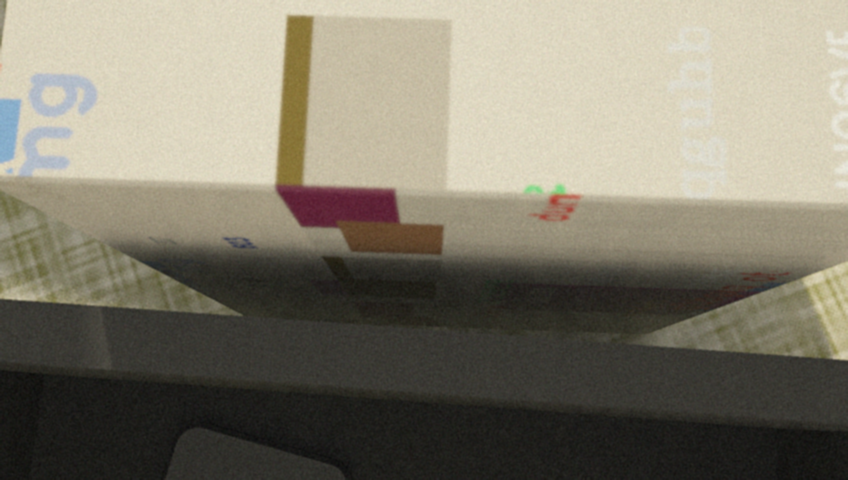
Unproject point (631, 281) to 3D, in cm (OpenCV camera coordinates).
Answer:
(4.9, 1.0, 21.3)

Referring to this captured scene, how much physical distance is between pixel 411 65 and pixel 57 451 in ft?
0.853

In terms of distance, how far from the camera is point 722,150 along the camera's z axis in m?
0.137

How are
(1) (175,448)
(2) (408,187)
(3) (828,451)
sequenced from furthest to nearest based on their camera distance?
(1) (175,448) → (3) (828,451) → (2) (408,187)

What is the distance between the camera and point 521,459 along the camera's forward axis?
0.333m

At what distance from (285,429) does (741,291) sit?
0.182 m

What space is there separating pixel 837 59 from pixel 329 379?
105 millimetres

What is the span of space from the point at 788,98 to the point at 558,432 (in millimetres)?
218

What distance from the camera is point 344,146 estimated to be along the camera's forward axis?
0.450 feet

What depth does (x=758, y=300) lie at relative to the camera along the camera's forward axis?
34.7 cm

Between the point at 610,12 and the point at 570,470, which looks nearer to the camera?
the point at 610,12

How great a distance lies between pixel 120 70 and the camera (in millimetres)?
140

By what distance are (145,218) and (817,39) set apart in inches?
4.58

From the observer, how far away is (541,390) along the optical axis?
0.568ft

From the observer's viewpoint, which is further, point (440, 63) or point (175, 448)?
point (175, 448)

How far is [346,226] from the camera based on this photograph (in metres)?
0.161

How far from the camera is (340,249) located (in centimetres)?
18.5

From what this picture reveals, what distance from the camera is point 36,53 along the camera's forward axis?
0.140 meters

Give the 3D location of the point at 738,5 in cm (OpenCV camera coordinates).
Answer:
(4.9, -3.7, 14.1)

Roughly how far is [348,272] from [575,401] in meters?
0.068

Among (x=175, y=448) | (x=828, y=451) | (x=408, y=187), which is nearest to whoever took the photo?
(x=408, y=187)

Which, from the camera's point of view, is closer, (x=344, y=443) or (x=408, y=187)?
(x=408, y=187)

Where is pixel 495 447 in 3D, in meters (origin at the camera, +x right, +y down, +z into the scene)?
(0.027, 0.077, 0.334)
